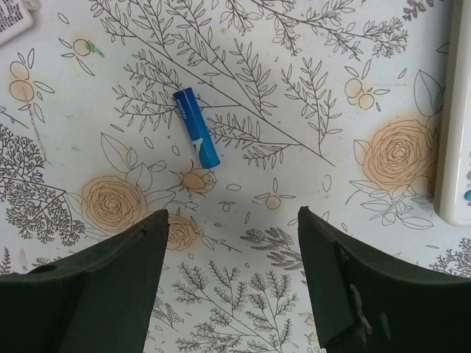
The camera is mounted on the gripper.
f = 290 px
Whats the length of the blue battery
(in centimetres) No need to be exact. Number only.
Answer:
4
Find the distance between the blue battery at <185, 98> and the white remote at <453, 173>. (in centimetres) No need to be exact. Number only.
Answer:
14
